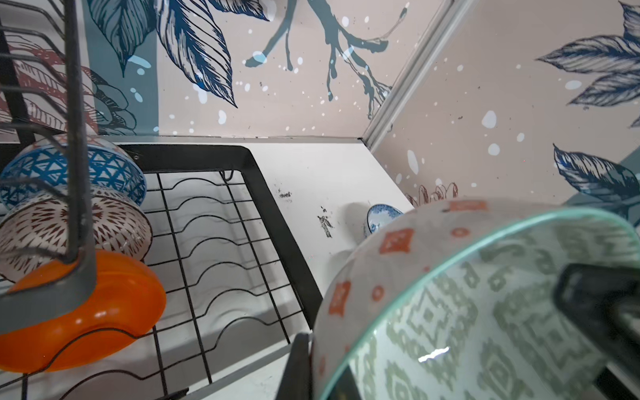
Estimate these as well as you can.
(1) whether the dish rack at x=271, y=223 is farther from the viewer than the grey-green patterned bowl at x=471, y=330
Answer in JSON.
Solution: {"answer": true}
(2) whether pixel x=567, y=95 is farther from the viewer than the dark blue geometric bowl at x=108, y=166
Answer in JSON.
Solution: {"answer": true}
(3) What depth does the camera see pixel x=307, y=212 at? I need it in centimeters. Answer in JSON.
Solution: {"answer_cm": 49.9}
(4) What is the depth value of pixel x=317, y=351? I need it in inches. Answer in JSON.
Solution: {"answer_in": 3.1}
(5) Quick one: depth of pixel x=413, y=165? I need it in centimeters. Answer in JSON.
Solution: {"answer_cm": 74.1}
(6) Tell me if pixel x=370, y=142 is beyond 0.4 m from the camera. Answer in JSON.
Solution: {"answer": true}
